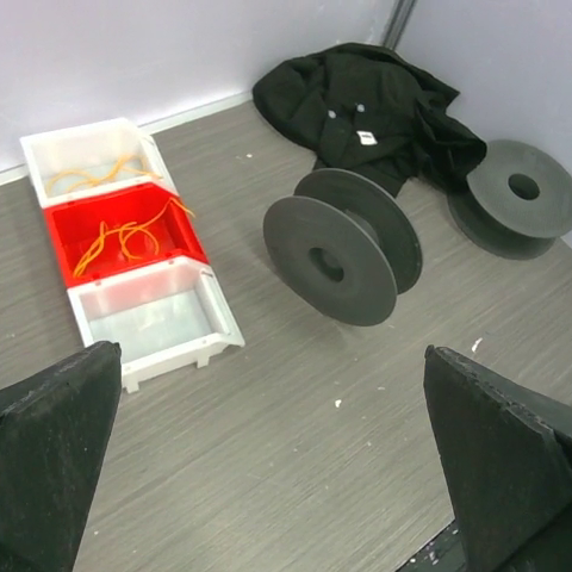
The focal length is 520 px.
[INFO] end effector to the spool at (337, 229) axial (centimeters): 34.1
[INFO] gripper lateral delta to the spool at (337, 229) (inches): 2.7 right
